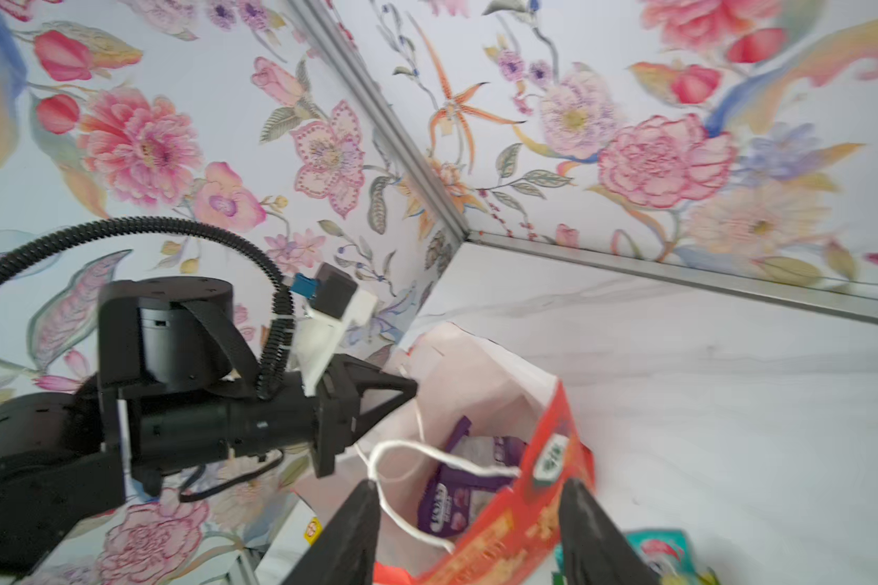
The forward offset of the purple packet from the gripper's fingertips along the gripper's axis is 8.0 in.
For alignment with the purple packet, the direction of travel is left.
